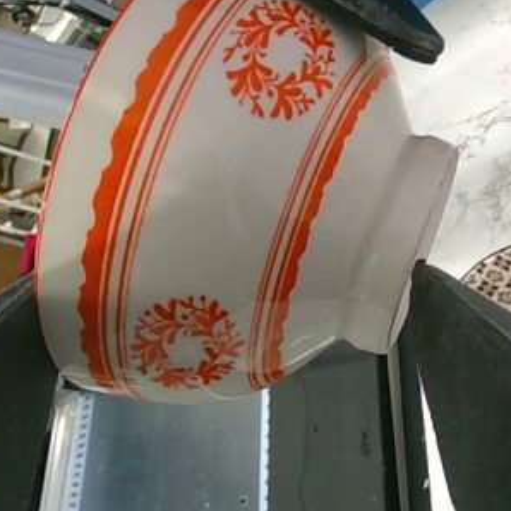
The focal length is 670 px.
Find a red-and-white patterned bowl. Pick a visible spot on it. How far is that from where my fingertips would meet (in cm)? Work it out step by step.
Where the fingertips would meet: pixel (238, 280), depth ≈ 14.9 cm
Red-and-white patterned bowl: pixel (244, 198), depth ≈ 11.6 cm
Ahead = object depth - fingertip depth = 11.6 - 14.9 = -3.3 cm
Right of the fingertips ≈ 0.1 cm
Down from the fingertips ≈ -1.9 cm
Distance = sqrt(ahead^2 + right^2 + down^2) = sqrt((-3.3)^2 + 0.1^2 + (-1.9)^2) = 3.8 cm
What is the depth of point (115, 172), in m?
0.114
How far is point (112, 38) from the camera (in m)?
0.117
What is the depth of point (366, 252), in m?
0.129
